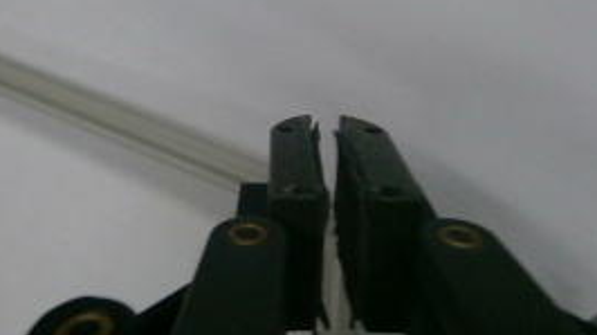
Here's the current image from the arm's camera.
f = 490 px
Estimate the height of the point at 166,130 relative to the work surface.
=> About 0 mm.
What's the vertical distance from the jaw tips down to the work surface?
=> About 44 mm.
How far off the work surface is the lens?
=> About 150 mm.
